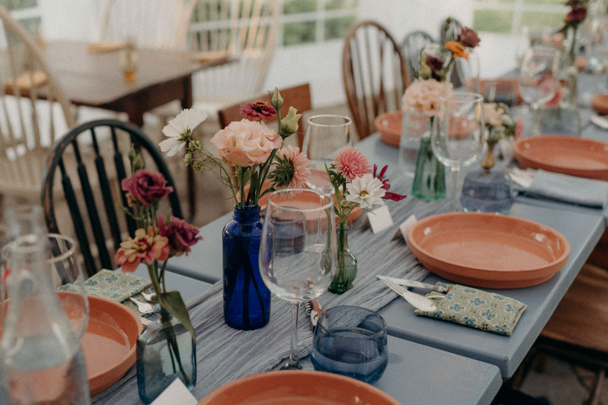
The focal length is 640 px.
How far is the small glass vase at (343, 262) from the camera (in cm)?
106.5
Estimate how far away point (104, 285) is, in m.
1.077
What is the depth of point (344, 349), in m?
0.830
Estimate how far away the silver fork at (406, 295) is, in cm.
102.1
